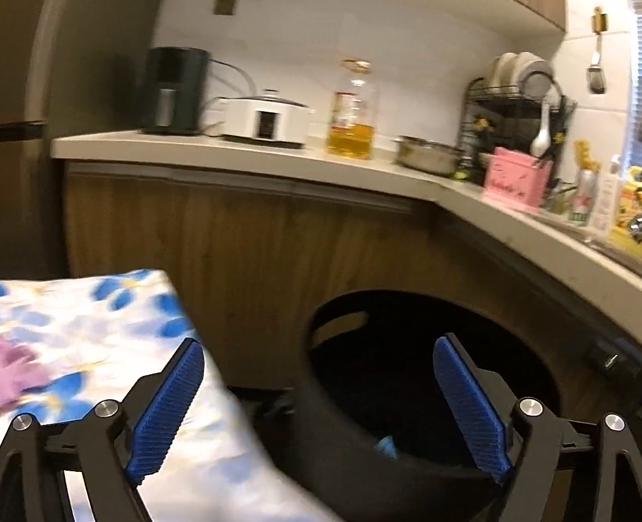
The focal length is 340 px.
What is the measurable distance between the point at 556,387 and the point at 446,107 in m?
1.299

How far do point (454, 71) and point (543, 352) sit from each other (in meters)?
1.231

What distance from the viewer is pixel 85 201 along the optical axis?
68.4cm

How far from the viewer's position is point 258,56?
1070 millimetres

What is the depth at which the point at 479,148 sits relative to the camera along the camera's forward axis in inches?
46.93

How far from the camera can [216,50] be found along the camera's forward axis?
1.038 metres

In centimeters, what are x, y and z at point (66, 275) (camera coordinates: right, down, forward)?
(-72.8, 4.4, 74.6)

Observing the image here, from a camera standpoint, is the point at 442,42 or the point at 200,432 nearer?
the point at 200,432

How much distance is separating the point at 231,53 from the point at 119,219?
2.554 feet

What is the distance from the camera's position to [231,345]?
0.885m

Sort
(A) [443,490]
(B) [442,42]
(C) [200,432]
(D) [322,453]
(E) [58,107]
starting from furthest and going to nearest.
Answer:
(B) [442,42]
(E) [58,107]
(C) [200,432]
(D) [322,453]
(A) [443,490]

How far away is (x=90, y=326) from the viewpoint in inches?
11.67

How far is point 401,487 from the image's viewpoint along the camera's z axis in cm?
14.7

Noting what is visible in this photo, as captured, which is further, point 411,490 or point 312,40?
point 312,40

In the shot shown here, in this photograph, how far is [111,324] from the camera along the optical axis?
0.309 metres

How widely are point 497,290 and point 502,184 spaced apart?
34.5cm

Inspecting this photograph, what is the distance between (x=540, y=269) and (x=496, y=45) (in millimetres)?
1280

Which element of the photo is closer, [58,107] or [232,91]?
[58,107]

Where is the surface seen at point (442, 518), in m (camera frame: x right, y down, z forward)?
(0.077, 0.163, 0.153)

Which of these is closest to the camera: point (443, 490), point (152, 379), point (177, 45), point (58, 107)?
point (152, 379)

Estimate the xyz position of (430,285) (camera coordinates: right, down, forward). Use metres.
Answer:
(0.268, 0.059, 0.782)

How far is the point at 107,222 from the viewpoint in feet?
2.341

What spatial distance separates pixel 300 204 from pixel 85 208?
560 millimetres
